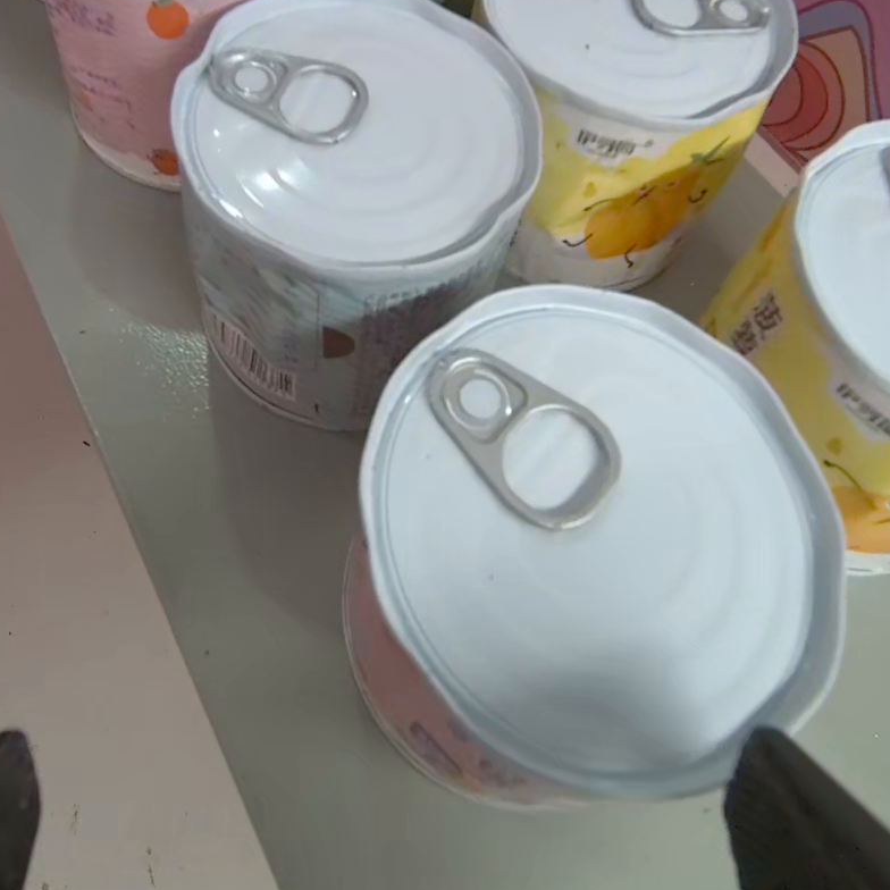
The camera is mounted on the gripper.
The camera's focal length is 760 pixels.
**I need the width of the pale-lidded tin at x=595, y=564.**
About 71 millimetres

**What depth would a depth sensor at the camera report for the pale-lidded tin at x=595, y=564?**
About 109 millimetres

